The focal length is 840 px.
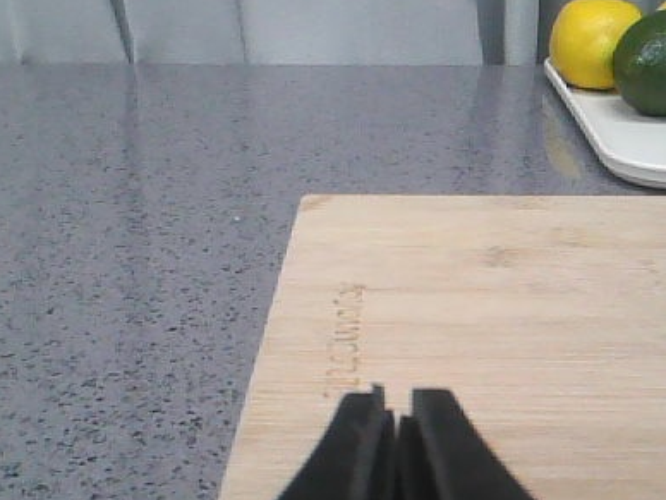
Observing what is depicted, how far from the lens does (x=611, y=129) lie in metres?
0.502

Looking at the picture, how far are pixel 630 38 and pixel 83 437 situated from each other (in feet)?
1.322

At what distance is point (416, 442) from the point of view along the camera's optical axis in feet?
0.355

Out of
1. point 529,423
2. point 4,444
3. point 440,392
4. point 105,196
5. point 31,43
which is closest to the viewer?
point 440,392

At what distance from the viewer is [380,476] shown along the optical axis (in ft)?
0.335

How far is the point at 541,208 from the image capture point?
1.166 feet

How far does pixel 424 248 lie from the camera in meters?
0.321

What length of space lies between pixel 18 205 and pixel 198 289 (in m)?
0.134

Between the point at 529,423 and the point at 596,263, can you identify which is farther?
the point at 596,263

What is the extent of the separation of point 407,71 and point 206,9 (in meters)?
0.161

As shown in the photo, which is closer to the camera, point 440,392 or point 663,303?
point 440,392

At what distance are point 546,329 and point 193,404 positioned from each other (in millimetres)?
113

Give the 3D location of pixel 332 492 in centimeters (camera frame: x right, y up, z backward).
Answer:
(0.0, -2.6, -9.0)

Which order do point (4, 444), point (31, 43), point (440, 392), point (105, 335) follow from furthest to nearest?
1. point (31, 43)
2. point (105, 335)
3. point (4, 444)
4. point (440, 392)

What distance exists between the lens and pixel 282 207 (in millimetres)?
407

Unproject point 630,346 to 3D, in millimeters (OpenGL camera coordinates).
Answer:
(92, -30, -254)

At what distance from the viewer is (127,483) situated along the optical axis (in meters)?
0.231

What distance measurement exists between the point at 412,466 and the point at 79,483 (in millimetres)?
149

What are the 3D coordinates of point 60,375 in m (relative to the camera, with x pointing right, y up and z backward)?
(-0.087, -0.040, -0.279)

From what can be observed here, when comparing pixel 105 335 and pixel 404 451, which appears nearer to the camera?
pixel 404 451

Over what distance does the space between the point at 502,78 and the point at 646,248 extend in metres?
0.339

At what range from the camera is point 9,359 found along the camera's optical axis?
28.9 centimetres

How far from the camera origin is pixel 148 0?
0.654m
